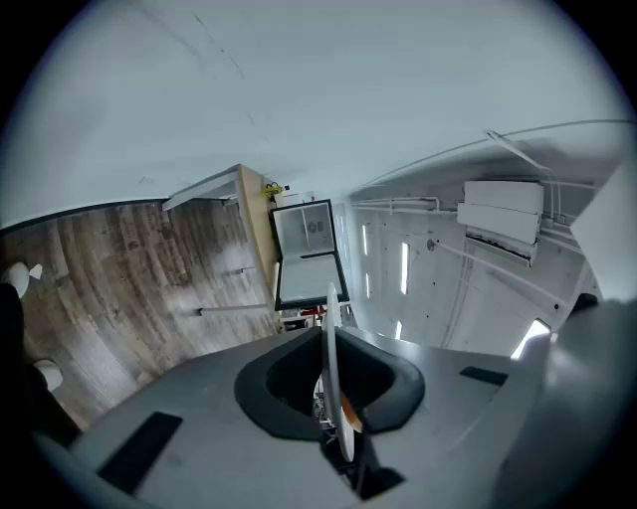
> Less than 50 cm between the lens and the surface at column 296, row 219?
No.
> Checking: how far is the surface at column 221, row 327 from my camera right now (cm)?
I'd say 114.5 cm.
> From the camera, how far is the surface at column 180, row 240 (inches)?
About 34.3 in.
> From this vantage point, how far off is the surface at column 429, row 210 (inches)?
Roughly 75.9 in.
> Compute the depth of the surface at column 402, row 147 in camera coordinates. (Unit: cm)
Close to 81.3 cm.
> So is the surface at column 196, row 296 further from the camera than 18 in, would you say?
Yes.
